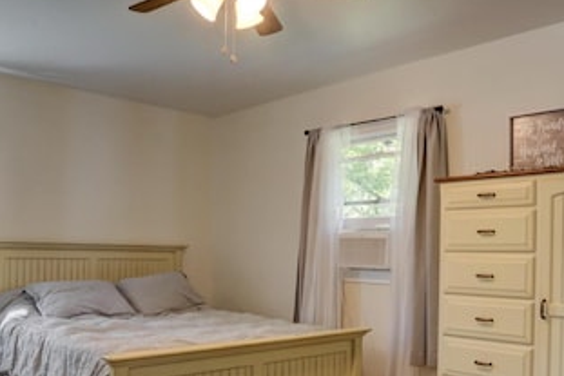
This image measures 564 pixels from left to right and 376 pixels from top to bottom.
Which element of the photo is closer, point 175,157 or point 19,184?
point 19,184

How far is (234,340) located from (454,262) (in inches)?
48.1

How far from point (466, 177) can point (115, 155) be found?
3018 mm

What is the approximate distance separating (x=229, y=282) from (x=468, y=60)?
2.80m

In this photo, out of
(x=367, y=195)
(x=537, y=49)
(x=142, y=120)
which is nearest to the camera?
(x=537, y=49)

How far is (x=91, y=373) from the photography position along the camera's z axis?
2.48 m

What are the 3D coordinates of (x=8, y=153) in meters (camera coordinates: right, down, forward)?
(-2.03, -0.24, 4.22)

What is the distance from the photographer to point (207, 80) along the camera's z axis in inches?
169

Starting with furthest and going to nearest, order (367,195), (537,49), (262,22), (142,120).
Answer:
(142,120), (367,195), (537,49), (262,22)

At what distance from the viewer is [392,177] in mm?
3788

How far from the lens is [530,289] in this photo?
8.52ft

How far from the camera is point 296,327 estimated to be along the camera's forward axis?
11.0 feet

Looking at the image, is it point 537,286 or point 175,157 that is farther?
point 175,157

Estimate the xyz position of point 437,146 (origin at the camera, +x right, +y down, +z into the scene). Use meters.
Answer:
(0.98, -0.25, 3.53)

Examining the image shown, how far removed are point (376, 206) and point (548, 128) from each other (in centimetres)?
125

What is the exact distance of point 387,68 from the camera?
13.0ft

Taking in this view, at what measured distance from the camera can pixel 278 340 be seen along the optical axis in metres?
2.87

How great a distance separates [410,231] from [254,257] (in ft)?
5.66

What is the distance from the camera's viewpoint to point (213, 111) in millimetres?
5227

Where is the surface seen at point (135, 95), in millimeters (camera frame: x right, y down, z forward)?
(-1209, -740, 4734)

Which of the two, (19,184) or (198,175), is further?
(198,175)

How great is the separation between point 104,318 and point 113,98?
1.96m

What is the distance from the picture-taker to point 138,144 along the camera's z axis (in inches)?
193
